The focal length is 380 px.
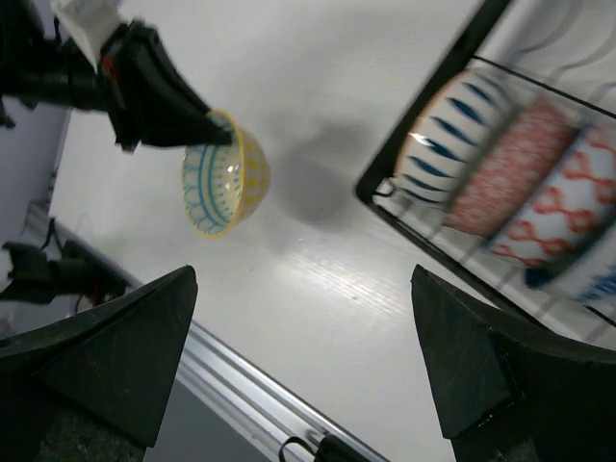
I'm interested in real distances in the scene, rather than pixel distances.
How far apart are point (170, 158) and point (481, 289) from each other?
478 millimetres

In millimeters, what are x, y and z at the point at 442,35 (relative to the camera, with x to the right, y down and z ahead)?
(126, -192, 372)

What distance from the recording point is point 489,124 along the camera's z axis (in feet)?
0.799

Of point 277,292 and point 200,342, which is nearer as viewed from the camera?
point 277,292

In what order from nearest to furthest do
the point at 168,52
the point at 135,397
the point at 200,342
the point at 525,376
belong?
the point at 525,376 → the point at 135,397 → the point at 200,342 → the point at 168,52

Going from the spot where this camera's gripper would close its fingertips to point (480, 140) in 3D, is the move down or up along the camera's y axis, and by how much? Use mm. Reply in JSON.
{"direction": "up", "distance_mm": 76}

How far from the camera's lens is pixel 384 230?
0.394 meters

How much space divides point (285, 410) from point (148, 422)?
37.3 centimetres

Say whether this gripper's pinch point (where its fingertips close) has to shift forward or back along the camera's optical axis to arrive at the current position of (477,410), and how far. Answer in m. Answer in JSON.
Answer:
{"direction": "back", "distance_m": 0.062}

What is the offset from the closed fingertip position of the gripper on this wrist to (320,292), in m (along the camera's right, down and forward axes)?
(0.010, 0.053, 0.282)

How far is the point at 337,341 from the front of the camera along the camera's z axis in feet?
1.366

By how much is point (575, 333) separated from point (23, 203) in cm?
98.9

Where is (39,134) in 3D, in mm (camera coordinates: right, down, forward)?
(-580, -199, 787)

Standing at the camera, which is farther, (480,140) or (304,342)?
(304,342)

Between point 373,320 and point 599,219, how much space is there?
0.232 meters

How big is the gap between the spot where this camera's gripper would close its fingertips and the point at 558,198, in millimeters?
159

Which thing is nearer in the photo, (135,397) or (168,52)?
(135,397)

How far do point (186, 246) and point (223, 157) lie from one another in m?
0.208

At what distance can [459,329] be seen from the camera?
0.098m

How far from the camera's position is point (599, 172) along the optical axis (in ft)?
0.681

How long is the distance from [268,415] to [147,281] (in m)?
0.288

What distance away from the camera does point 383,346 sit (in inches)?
15.31

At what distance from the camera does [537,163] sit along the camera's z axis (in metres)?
0.224

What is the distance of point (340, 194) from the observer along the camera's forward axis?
1.390 ft

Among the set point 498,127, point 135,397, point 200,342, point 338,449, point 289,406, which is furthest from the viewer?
point 200,342

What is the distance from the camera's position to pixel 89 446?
0.268 ft

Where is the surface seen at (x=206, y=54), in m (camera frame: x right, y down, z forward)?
(-0.160, -0.256, 0.552)
